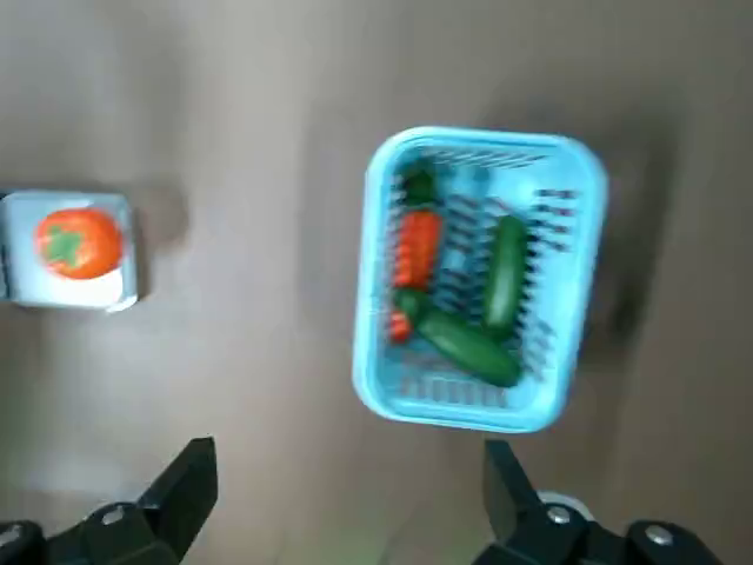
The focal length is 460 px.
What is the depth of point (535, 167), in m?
0.49
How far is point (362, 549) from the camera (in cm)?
66.4
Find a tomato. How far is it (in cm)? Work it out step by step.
Pixel: (77, 240)
Endpoints: (78, 208), (78, 278)
Span in the image = 278 - 208 = 70 px
Actual span: about 7.7 cm
Distance = focal length * actual span / span in the image = 460 * 7.7 / 70 = 50.6 cm
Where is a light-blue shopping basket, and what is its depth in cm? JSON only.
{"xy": [545, 179], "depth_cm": 48.9}
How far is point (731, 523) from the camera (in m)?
0.60
